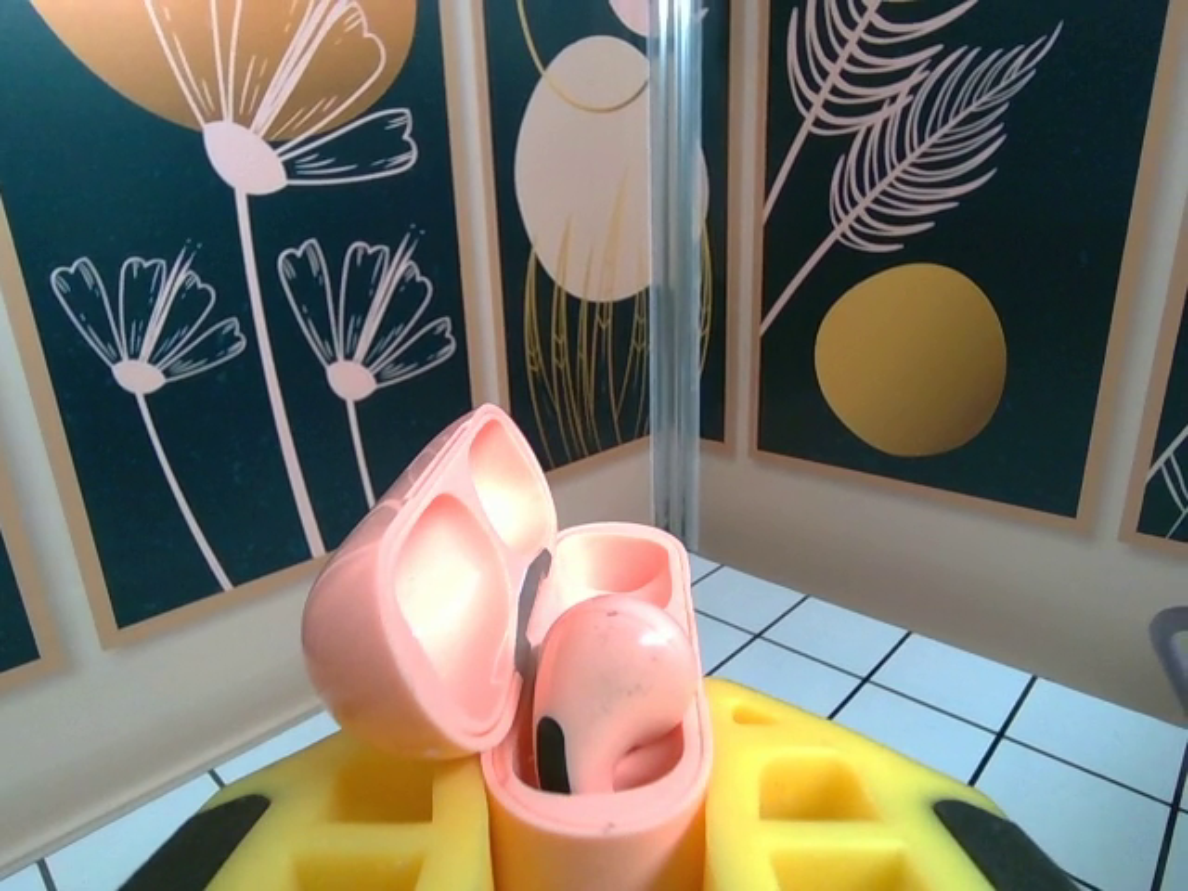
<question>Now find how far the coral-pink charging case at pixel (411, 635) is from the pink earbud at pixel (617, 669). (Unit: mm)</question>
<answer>Approximately 19 mm.</answer>
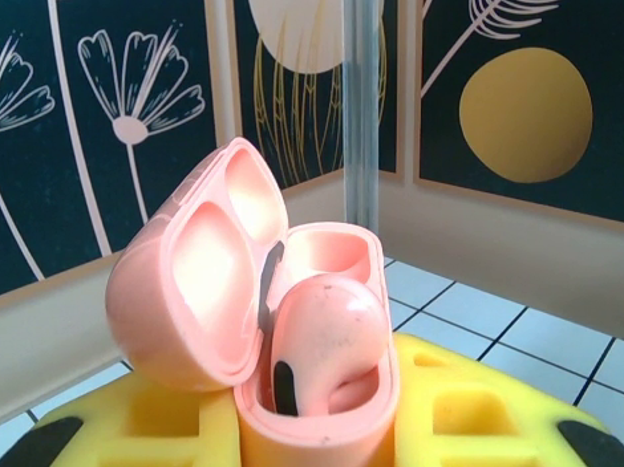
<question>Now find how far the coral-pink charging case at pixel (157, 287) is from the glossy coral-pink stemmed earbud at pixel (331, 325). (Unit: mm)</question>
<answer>Approximately 22 mm.</answer>
